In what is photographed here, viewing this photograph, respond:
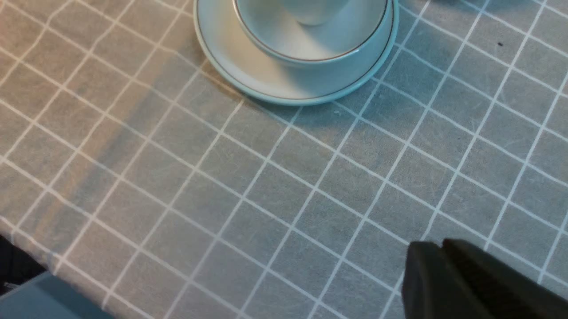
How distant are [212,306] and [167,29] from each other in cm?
25.0

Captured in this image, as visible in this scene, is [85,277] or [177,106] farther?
[177,106]

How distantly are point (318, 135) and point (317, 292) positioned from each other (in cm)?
13.2

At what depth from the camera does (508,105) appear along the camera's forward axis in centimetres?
36.7

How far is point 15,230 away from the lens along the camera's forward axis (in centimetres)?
32.9

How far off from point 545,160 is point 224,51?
29.9 centimetres

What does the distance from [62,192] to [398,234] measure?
0.28 meters

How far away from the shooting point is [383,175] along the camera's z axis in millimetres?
348

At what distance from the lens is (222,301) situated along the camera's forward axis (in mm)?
320

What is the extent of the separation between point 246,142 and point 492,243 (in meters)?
0.22

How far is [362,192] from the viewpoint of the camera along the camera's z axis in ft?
1.13

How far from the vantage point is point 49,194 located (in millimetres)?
337

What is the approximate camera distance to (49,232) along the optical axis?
0.33 m

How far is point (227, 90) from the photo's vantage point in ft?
1.19

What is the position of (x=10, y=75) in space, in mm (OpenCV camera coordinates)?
(-252, -83, 361)

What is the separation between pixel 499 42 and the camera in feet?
1.25

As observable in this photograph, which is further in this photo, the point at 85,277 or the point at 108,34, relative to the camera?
the point at 108,34

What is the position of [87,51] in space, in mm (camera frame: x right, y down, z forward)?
(-186, -106, 368)

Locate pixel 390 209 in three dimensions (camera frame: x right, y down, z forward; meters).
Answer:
(0.084, 0.036, 0.341)

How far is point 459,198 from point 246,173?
18.4 cm
